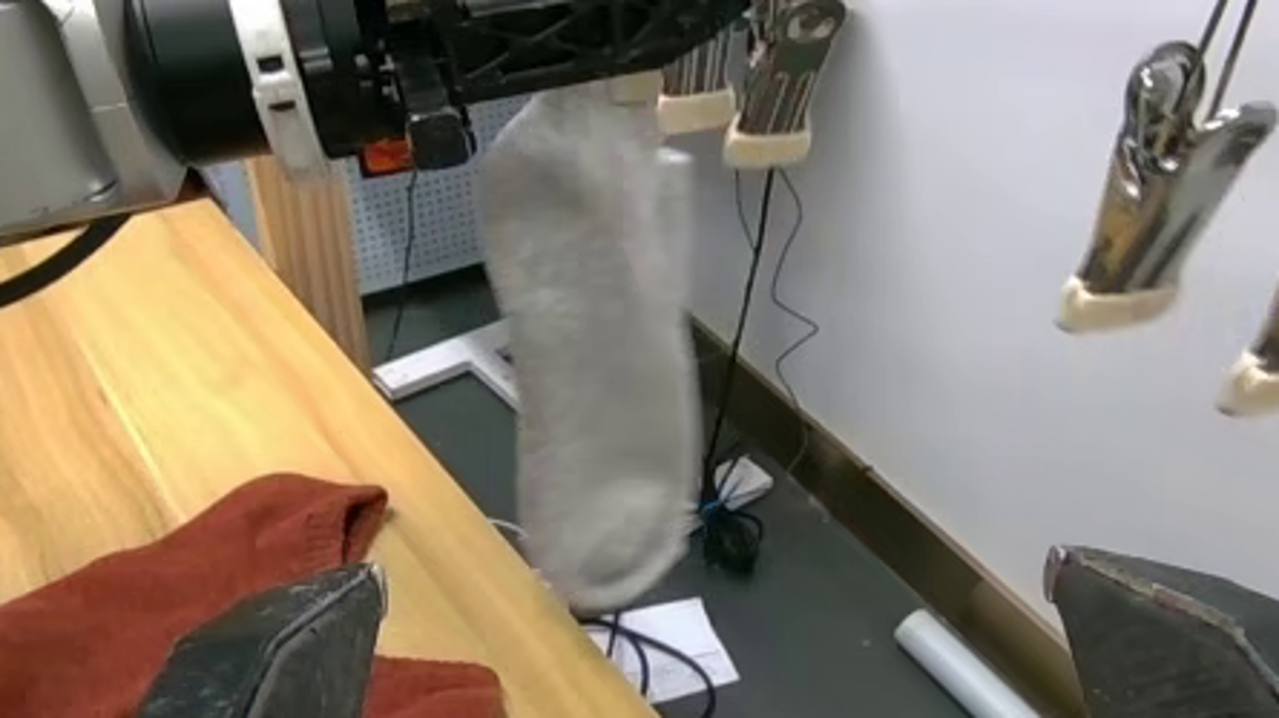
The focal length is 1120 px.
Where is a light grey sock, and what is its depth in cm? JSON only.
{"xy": [582, 202], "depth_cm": 29.5}
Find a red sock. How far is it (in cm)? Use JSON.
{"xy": [58, 664], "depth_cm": 36.1}
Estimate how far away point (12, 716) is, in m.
0.342
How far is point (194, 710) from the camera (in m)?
0.073
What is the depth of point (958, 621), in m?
1.226
